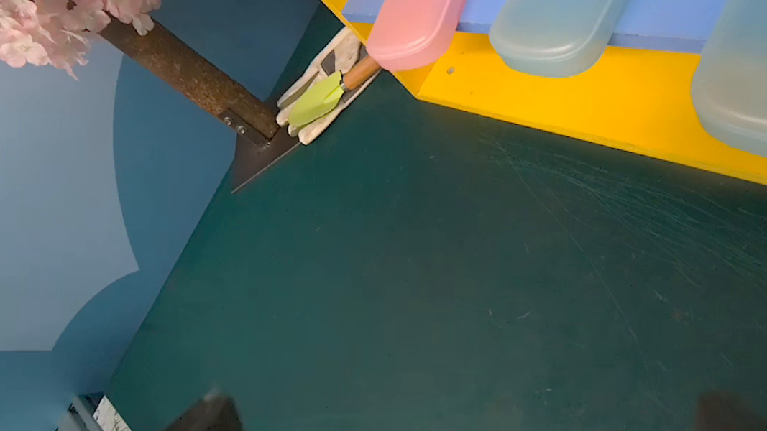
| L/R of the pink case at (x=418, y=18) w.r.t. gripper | left |
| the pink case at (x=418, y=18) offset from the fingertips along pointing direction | 302 millimetres |
